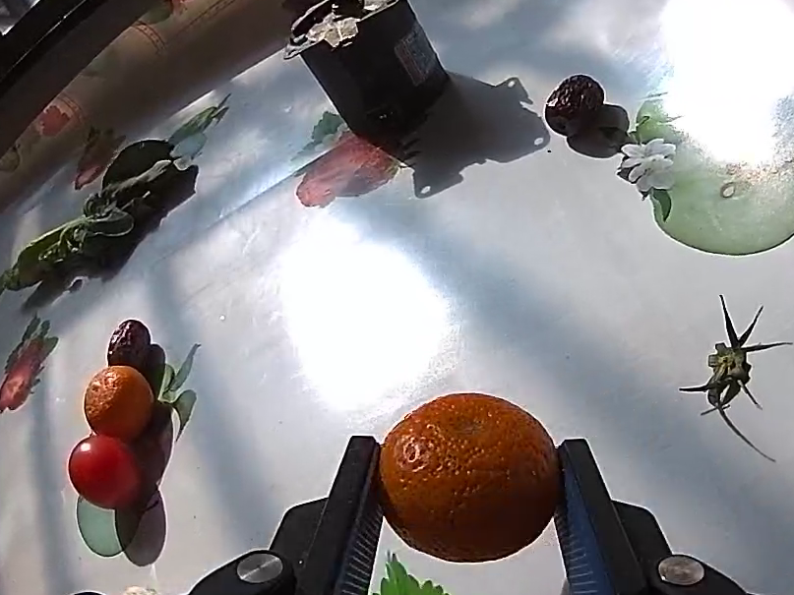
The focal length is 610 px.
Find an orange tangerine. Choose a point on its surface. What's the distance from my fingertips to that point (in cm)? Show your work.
Where the fingertips would meet: at (467, 463), depth ≈ 12.9 cm
Orange tangerine: at (469, 476), depth ≈ 10.0 cm
Forward = object depth − fingertip depth = 10.0 − 12.9 = -2.9 cm
Right of the fingertips ≈ 0.0 cm
Down from the fingertips ≈ -0.6 cm
Distance = √(forward² + right² + down²) = √((-2.9)² + 0.0² + (-0.6)²) = 3.0 cm
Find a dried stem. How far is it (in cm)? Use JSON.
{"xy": [730, 373], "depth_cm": 14.3}
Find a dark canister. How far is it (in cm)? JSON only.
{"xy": [374, 66], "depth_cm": 25.5}
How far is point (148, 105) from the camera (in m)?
0.491
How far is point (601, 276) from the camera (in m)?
0.179
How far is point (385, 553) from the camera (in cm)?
15.3
